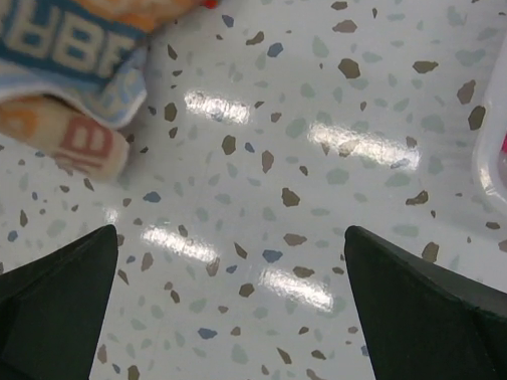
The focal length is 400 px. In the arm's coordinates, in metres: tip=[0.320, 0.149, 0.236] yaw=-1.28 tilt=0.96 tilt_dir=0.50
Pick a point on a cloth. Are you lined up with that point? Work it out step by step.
Cloth: at (6, 33)
Where the gripper would land if it went straight down: (302, 219)
Gap right in the image ≈ -0.189 m
Gap up in the image ≈ 0.135 m
Image right, in the arm's axes = (cos(yaw), sin(yaw)) = (cos(-1.28), sin(-1.28)) = (0.287, -0.958)
Image up, in the arm's axes = (-sin(yaw), cos(yaw)) = (0.958, 0.287)
Move = gap right × image right + gap up × image up = -0.189 × (0.287, -0.958) + 0.135 × (0.958, 0.287) = (0.075, 0.220) m
New position = tip + move = (0.320, 0.149) + (0.075, 0.220) = (0.395, 0.369) m
Distance to move = √(0.075² + 0.220²) = 0.232 m
Lined up (within 0.02 m)? 0.232 ≥ 0.02, so no
